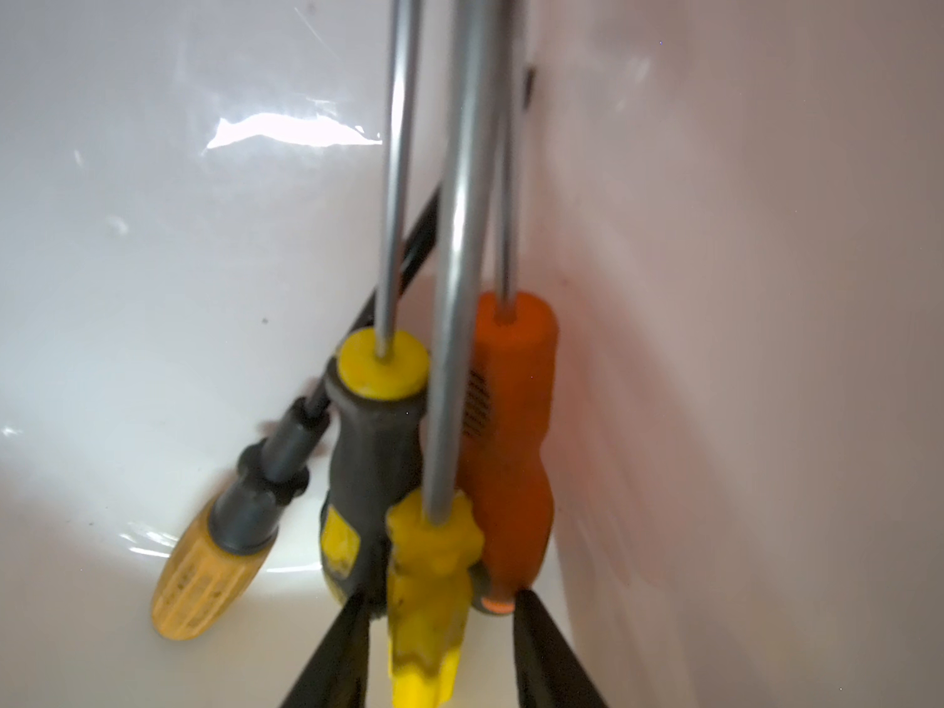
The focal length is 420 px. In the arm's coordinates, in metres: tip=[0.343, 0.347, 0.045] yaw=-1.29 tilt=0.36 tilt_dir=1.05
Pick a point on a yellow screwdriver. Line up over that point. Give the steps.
Yellow screwdriver: at (430, 651)
Going straight down, the gripper lands at: (453, 615)
Error right in the image ~ -0.002 m
Error up in the image ~ 0.000 m
Image right, in the arm's axes = (cos(yaw), sin(yaw)) = (cos(-1.29), sin(-1.29)) = (0.277, -0.961)
Image up, in the arm's axes = (-sin(yaw), cos(yaw)) = (0.961, 0.277)
Move = error right * image right + error up * image up = -0.002 * (0.277, -0.961) + 0.000 * (0.961, 0.277) = (-0.001, 0.002) m
Goal = tip + move = (0.343, 0.347) + (-0.001, 0.002) = (0.342, 0.349) m
Distance to move = sqrt((-0.001)**2 + 0.002**2) = 0.002 m
Already lined up (within 0.02 m)? 0.002 < 0.02, so yes
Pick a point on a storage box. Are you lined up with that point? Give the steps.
Storage box: at (60, 194)
Going straight down, the gripper lands at: (453, 615)
Error right in the image ~ -0.089 m
Error up in the image ~ 0.086 m
Image right, in the arm's axes = (cos(yaw), sin(yaw)) = (cos(-1.29), sin(-1.29)) = (0.277, -0.961)
Image up, in the arm's axes = (-sin(yaw), cos(yaw)) = (0.961, 0.277)
Move = error right * image right + error up * image up = -0.089 * (0.277, -0.961) + 0.086 * (0.961, 0.277) = (0.058, 0.109) m
Goal = tip + move = (0.343, 0.347) + (0.058, 0.109) = (0.401, 0.456) m
Distance to move = sqrt(0.058**2 + 0.109**2) = 0.123 m
Lined up (within 0.02 m)? 0.123 >= 0.02, so no
